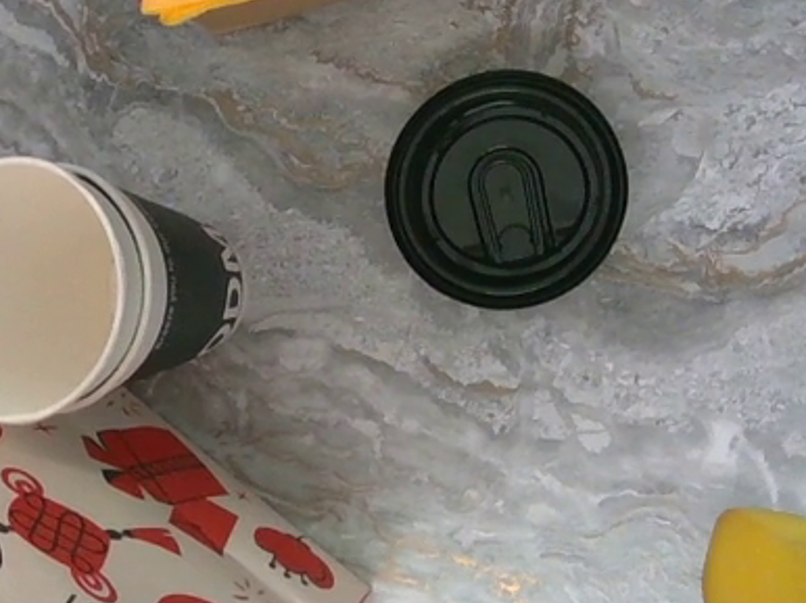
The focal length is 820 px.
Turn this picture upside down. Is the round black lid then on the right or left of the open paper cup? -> Left.
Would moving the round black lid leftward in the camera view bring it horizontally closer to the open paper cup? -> Yes.
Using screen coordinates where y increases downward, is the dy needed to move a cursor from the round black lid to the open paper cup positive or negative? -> Positive.
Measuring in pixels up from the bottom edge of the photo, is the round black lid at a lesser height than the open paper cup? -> No.
